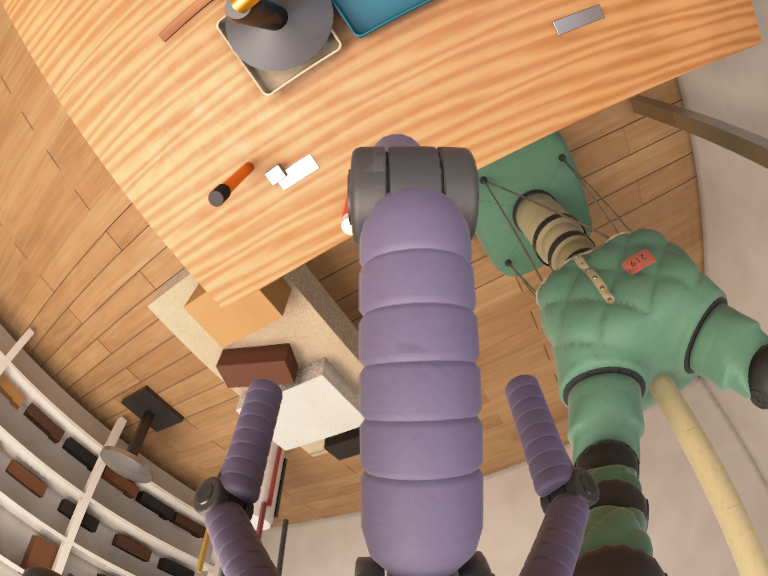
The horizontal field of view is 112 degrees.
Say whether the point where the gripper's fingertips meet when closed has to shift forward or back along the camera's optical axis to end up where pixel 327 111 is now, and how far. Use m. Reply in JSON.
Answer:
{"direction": "forward", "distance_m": 0.398}

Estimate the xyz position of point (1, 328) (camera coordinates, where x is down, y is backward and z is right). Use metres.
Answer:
(0.281, -1.786, -2.658)

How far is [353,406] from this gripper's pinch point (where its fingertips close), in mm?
1282

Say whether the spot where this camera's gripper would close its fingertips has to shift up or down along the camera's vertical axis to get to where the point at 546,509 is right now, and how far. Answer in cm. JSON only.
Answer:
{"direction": "down", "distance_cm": 5.7}

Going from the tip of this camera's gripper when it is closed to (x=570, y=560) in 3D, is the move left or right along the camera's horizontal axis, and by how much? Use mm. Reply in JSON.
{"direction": "right", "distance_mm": 44}

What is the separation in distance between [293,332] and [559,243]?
0.869 m

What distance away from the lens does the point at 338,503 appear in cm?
286.0

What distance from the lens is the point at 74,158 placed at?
1.315m

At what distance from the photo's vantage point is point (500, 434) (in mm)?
2339

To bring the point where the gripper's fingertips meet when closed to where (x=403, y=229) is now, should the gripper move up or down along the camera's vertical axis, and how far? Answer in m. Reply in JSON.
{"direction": "up", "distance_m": 0.021}

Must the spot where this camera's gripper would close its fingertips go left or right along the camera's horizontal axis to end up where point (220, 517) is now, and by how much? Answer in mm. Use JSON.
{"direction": "left", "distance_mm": 51}

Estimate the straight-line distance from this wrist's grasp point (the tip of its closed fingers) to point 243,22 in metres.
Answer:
0.355

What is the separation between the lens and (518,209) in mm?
1264

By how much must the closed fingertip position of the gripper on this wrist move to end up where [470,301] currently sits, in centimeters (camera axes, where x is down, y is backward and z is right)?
(-1.3, 8.8, 0.6)

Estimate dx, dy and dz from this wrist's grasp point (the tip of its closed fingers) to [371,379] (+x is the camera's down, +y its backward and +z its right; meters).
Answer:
(-0.005, 0.090, -0.005)

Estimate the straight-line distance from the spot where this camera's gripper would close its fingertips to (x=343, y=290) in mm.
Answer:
1598

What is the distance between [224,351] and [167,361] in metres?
0.970

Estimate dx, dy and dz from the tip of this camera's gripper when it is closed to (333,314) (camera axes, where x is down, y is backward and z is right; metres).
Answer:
(0.076, -1.194, -0.176)

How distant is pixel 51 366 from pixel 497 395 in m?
3.031

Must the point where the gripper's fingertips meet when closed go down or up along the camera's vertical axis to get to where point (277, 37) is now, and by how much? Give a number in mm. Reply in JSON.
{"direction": "up", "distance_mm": 341}
